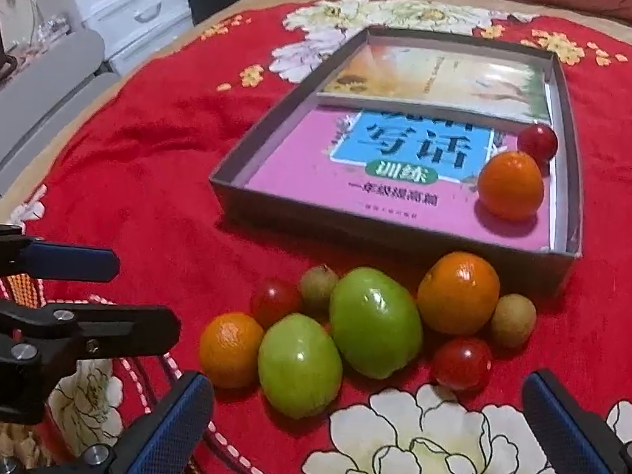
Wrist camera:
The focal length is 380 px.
Hey, which is nearer the camera, the pink paperback book or the red cherry tomato?
The red cherry tomato.

Which sits closer to the camera, the shallow grey cardboard box or the glossy green oval fruit, in this frame?
The glossy green oval fruit.

Any idea how wide the red cherry tomato is in millimeters?
29 millimeters.

From where this photo was taken, how far away is the small orange mandarin in millimeters?
169 millimeters.

